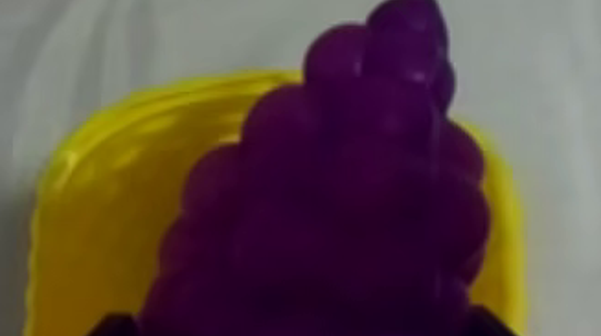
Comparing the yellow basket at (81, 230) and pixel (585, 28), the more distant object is pixel (585, 28).
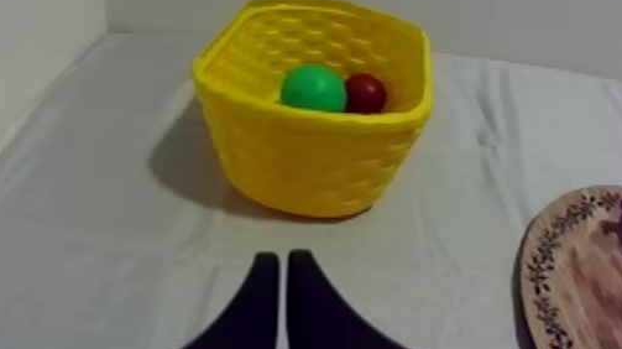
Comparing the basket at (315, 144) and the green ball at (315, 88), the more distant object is the green ball.
